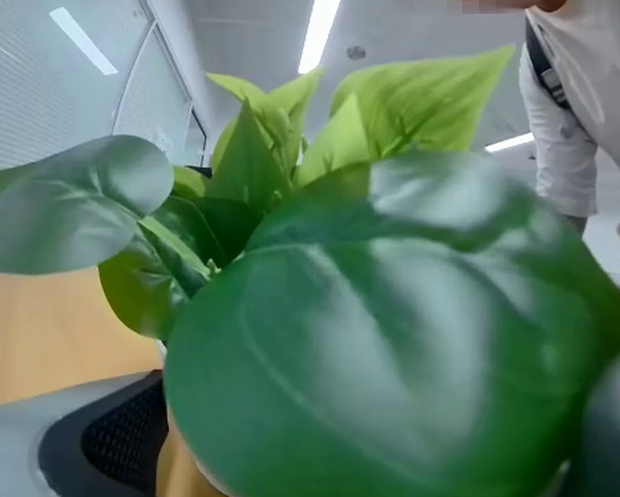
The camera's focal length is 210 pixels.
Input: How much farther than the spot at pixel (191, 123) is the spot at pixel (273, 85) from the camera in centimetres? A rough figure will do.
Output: around 79 cm
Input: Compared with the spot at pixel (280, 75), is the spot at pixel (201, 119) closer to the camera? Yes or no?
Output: yes
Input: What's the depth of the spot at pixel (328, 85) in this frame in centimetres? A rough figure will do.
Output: around 298 cm
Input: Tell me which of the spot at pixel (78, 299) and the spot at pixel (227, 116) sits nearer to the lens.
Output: the spot at pixel (78, 299)
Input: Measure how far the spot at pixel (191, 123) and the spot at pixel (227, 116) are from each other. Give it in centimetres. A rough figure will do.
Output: around 106 cm
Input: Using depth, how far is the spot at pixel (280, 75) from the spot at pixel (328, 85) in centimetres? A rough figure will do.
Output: around 77 cm
